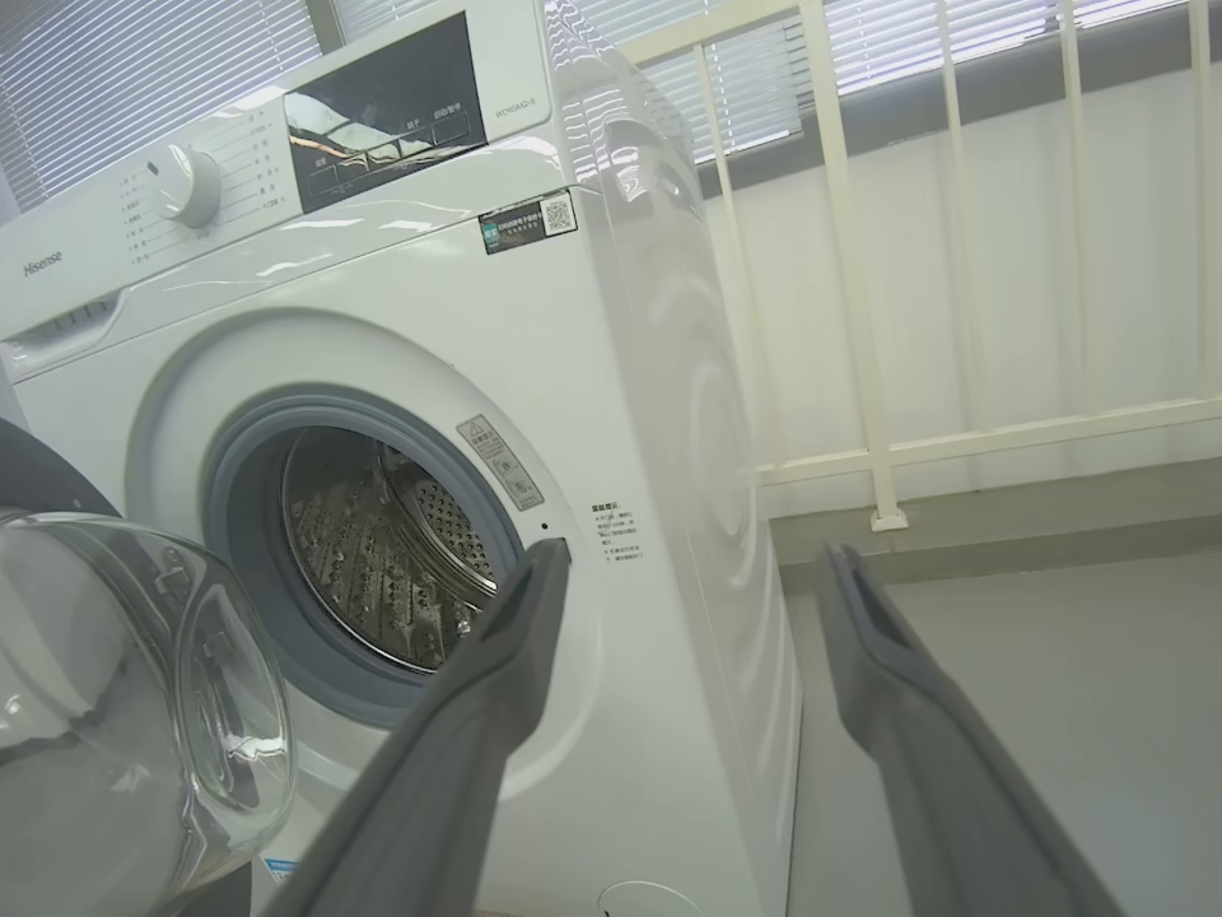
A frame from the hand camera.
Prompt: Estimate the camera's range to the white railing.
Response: 116.7 centimetres

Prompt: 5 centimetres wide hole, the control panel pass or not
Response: Nope

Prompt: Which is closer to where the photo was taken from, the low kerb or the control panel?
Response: The control panel

